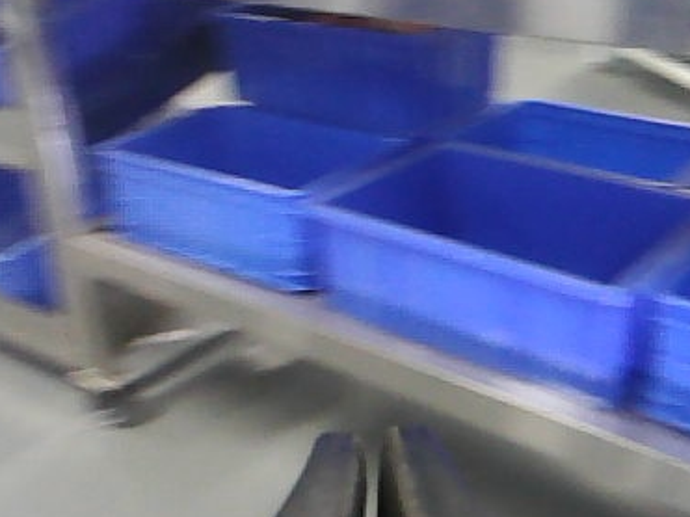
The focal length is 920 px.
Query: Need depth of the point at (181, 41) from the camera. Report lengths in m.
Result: 1.60 m
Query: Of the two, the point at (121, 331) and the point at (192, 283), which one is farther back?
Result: the point at (121, 331)
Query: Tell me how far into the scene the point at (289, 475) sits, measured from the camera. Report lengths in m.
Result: 1.50 m
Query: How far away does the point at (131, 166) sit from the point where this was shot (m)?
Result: 1.44 m
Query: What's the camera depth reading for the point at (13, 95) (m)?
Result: 1.47 m
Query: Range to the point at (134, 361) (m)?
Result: 1.68 m
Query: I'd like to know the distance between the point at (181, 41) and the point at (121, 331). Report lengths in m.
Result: 0.52 m
